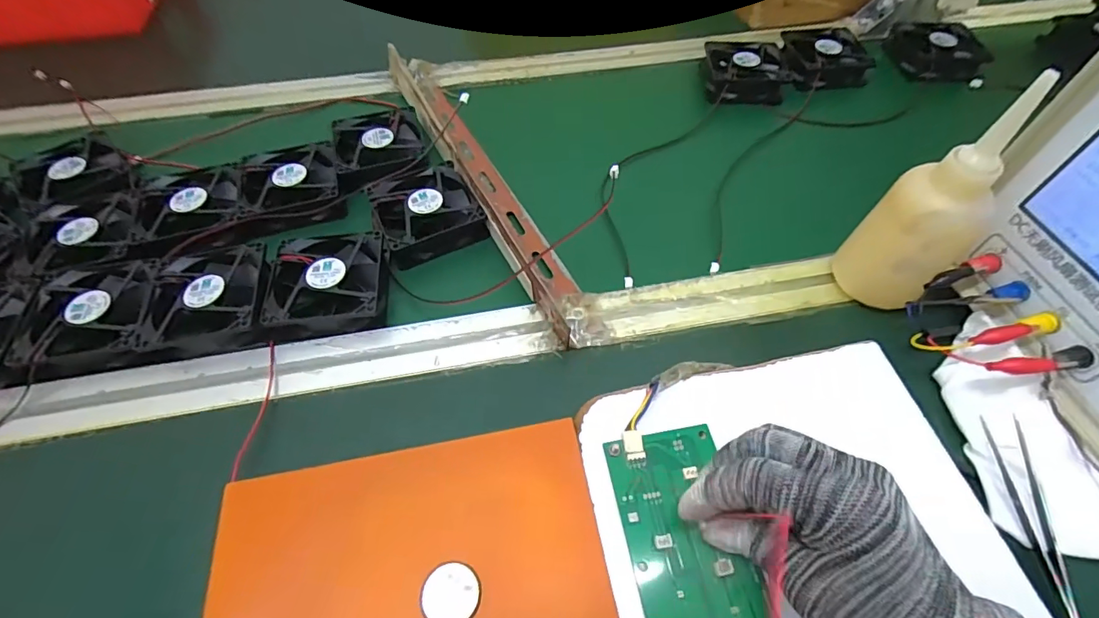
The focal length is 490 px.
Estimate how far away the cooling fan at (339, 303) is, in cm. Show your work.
Edges: (265, 288), (388, 287)
True size ≈ 9.3 cm
Apparent size = √((388 - 265)² + (288 - 287)²) = 123 px
Depth = focal length × true size / apparent size = 490 × 9.3 / 123 = 37.0 cm
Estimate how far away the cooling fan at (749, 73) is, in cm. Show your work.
Edges: (700, 73), (787, 73)
True size ≈ 9.3 cm
Apparent size = 787 - 700 = 87 px
Depth = focal length × true size / apparent size = 490 × 9.3 / 87 = 52.4 cm
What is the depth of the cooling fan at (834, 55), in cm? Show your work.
Edges: (786, 65), (874, 58)
True size ≈ 9.7 cm
Apparent size = √((874 - 786)² + (65 - 58)²) = 88 px
Depth = focal length × true size / apparent size = 490 × 9.7 / 88 = 54.0 cm
